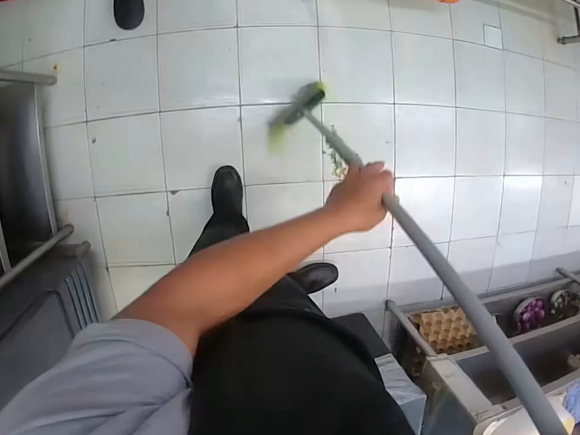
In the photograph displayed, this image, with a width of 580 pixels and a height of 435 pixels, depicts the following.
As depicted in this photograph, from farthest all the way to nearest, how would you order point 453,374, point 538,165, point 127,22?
1. point 538,165
2. point 127,22
3. point 453,374

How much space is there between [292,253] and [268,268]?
4.3 cm

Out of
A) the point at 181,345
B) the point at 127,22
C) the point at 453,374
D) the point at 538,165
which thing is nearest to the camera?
the point at 181,345

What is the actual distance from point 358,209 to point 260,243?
0.549 ft

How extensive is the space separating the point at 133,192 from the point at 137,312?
3.565 ft

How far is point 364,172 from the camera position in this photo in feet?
2.052

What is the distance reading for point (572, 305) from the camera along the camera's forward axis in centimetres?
161.7

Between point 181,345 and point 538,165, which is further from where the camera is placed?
point 538,165

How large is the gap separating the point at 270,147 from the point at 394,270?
31.63 inches

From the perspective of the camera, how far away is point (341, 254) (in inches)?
60.67

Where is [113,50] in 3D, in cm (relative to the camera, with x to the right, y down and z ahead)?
(-66.4, -64.2, 117.4)

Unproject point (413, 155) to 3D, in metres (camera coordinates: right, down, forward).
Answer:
(0.525, -0.261, 1.472)

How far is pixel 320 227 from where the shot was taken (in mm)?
500

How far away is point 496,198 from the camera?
1606 mm

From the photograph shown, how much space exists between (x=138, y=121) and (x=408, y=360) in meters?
1.457

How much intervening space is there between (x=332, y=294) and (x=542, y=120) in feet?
4.676

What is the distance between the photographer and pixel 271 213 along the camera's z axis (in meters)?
1.371

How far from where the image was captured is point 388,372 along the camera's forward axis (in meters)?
1.145

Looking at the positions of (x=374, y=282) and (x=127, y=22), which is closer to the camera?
(x=127, y=22)

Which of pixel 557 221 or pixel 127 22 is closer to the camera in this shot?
pixel 127 22

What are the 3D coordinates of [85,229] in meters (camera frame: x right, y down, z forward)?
(-0.851, 0.051, 1.362)

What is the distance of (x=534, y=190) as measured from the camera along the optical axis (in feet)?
5.317

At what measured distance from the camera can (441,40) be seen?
135.2 centimetres
